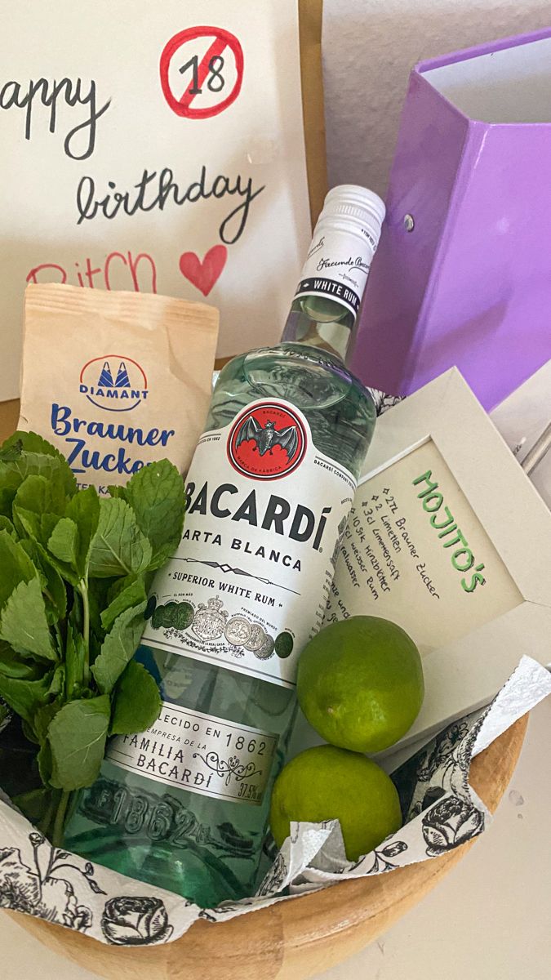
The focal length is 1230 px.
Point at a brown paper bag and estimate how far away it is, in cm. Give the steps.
Pixel: (115, 377)
Opposite edges: (24, 324), (201, 426)
Span in pixels = √((201 - 24)² + (426 - 324)²) = 204 px
Physical span ≈ 10.2 cm
Distance = focal length · physical span / span in pixels = 1230 · 10.2 / 204 = 61.5 cm
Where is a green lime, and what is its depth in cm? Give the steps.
Pixel: (361, 683)
Opposite edges: (359, 616), (362, 750)
Span in pixels = √((362 - 359)² + (750 - 616)²) = 134 px
Physical span ≈ 5.5 cm
Distance = focal length · physical span / span in pixels = 1230 · 5.5 / 134 = 50.5 cm
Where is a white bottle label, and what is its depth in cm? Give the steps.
Pixel: (253, 545)
Opposite edges: (224, 665), (288, 403)
Span in pixels = √((288 - 224)² + (665 - 403)²) = 270 px
Physical span ≈ 11.6 cm
Distance = focal length · physical span / span in pixels = 1230 · 11.6 / 270 = 52.8 cm
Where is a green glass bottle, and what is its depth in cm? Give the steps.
Pixel: (242, 588)
Opposite edges: (159, 882), (360, 191)
Span in pixels = √((360 - 159)² + (882 - 191)²) = 720 px
Physical span ≈ 30.7 cm
Distance = focal length · physical span / span in pixels = 1230 · 30.7 / 720 = 52.4 cm
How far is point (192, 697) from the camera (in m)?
0.520
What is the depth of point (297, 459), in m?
0.536
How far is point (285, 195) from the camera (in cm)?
66.2
